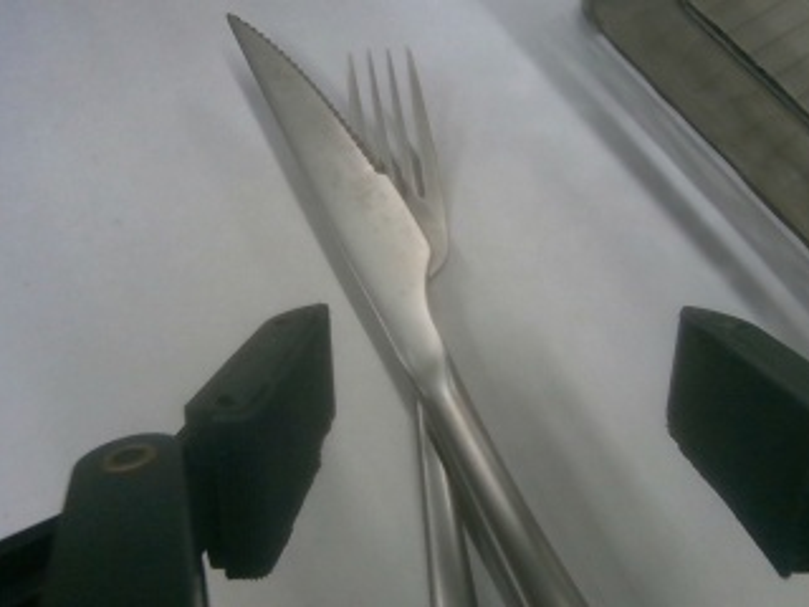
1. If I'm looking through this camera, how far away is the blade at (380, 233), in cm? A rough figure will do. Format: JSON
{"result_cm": 14}
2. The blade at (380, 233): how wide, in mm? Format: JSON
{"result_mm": 17}
